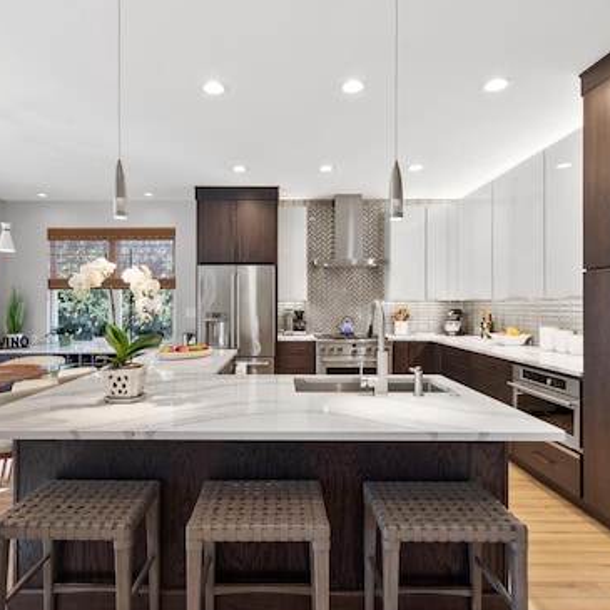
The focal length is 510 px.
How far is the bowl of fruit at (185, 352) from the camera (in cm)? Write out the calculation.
Edge pixels: (158, 353), (211, 352)
Physical size ~ 40.5 cm
Size in pixels = sqrt((211 - 158)**2 + (353 - 352)**2) = 53 px
Distance from the camera = focal length * physical size / size in pixels = 510 * 40.5 / 53 = 389.7 cm
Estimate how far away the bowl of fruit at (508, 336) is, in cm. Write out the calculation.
Edge pixels: (489, 335), (530, 338)
Physical size ~ 39.0 cm
Size in pixels = sqrt((530 - 489)**2 + (338 - 335)**2) = 41 px
Distance from the camera = focal length * physical size / size in pixels = 510 * 39.0 / 41 = 485.1 cm
